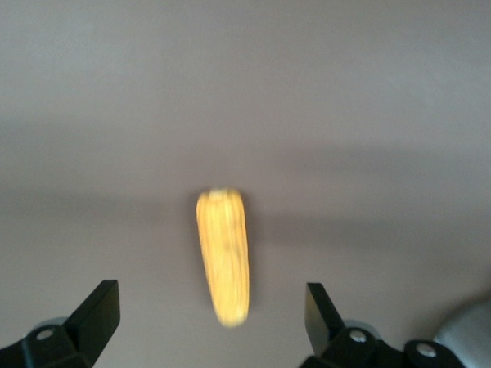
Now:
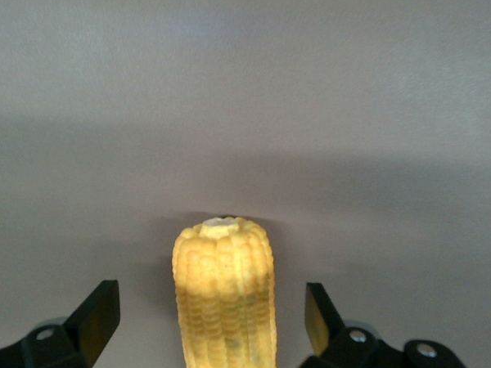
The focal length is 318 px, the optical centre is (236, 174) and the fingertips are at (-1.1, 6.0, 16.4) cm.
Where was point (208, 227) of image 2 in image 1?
[212, 194]
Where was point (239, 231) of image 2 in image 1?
[227, 197]
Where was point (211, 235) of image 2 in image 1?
[214, 199]
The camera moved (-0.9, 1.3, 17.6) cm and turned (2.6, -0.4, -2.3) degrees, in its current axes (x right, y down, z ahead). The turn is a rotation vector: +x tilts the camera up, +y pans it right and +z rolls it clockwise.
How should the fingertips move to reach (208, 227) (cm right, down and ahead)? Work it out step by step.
Same point in image 1: (212, 194)
Lens distortion: small, but there's too little parallax to triangulate reliably
Depth ≈ 15.5 cm
Right of the camera = (x − centre x) × depth / focal length = (208 − 236) × 15.5 / 318 = -1.4 cm
Down from the camera = (y − centre y) × depth / focal length = (227 − 174) × 15.5 / 318 = 2.6 cm
Offset = (right, down, depth) − fingertips = (-1.4, 2.6, 15.5) − (-1.1, 6.0, 16.4) = (-0.3, -3.4, -0.9) cm
Would the fingertips close on that exact spot? no
